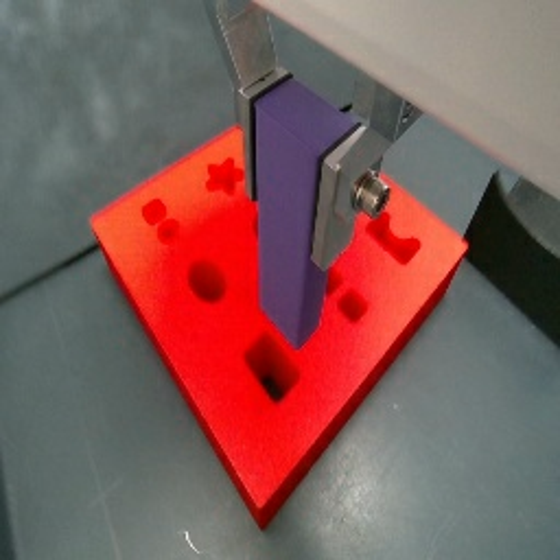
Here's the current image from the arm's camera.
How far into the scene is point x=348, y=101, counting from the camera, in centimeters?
It's 46.0 cm away.
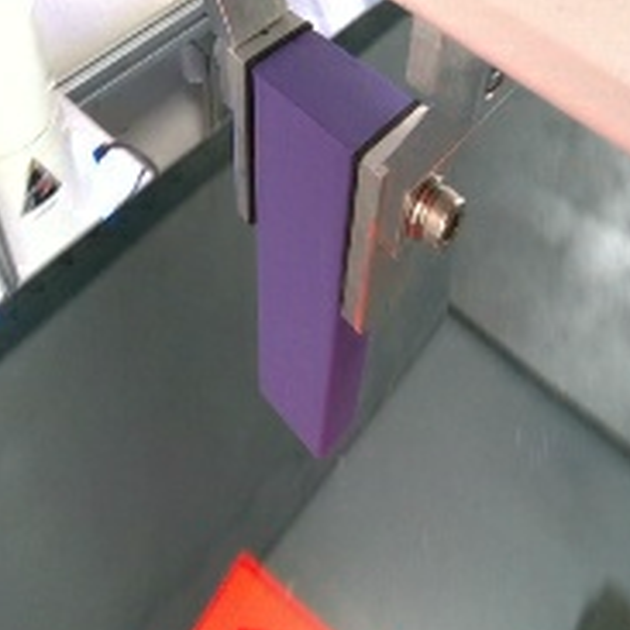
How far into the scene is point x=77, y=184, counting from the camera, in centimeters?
It's 49.9 cm away.
